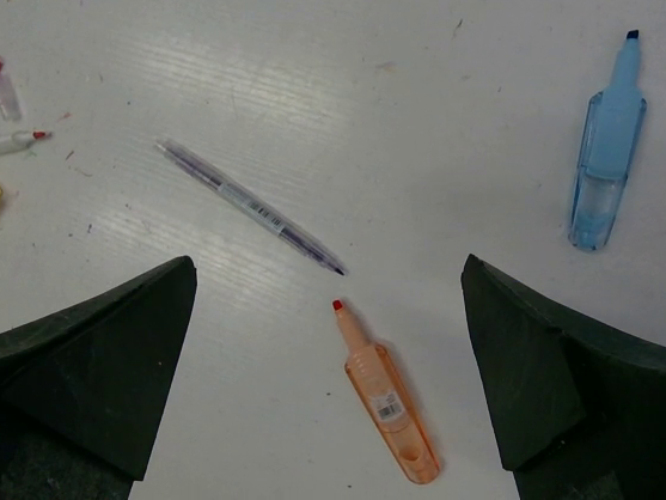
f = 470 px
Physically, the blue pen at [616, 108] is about 11.8 cm in length.
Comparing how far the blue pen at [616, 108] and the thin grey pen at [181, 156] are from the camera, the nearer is the blue pen.
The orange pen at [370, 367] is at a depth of 27.5 cm.
